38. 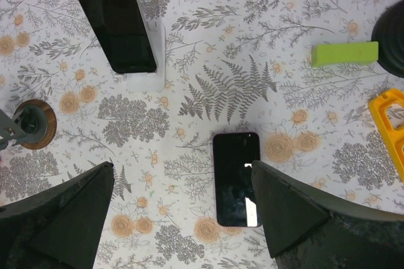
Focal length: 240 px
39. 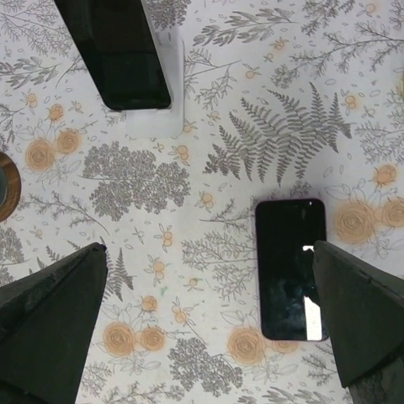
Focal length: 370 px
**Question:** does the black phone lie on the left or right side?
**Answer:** Left

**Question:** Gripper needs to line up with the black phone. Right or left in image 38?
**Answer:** Left

